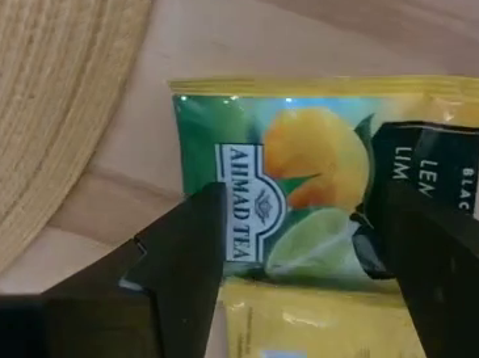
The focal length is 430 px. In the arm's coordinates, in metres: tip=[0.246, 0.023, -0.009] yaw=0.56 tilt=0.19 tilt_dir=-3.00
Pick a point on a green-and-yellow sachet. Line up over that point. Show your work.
Green-and-yellow sachet: at (327, 182)
Spot straight below the gripper: (316, 201)
Offset right in the image ≈ 0.003 m
Offset up in the image ≈ 0.005 m
Image right, in the arm's axes = (cos(yaw), sin(yaw)) = (cos(0.56), sin(0.56)) = (0.847, 0.531)
Image up, in the arm's axes = (-sin(yaw), cos(yaw)) = (-0.531, 0.847)
Move = offset right * image right + offset up * image up = 0.003 * (0.847, 0.531) + 0.005 * (-0.531, 0.847) = (0.000, 0.006) m
New position = tip + move = (0.246, 0.023) + (0.000, 0.006) = (0.246, 0.029) m
Length of the move = sqrt(0.000^2 + 0.006^2) = 0.006 m
Already lined up (within 0.02 m)? 0.006 < 0.02, so yes
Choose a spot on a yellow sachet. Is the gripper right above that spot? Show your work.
Yellow sachet: at (302, 338)
Spot straight below the gripper: (316, 201)
Offset right in the image ≈ -0.003 m
Offset up in the image ≈ -0.046 m
Image right, in the arm's axes = (cos(yaw), sin(yaw)) = (cos(0.56), sin(0.56)) = (0.847, 0.531)
Image up, in the arm's axes = (-sin(yaw), cos(yaw)) = (-0.531, 0.847)
Move = offset right * image right + offset up * image up = -0.003 * (0.847, 0.531) + (-0.046) * (-0.531, 0.847) = (0.022, -0.041) m
New position = tip + move = (0.246, 0.023) + (0.022, -0.041) = (0.268, -0.018) m
Length of the move = sqrt(0.022^2 + (-0.041)^2) = 0.047 m
Lined up (within 0.02 m)? 0.047 >= 0.02, so no
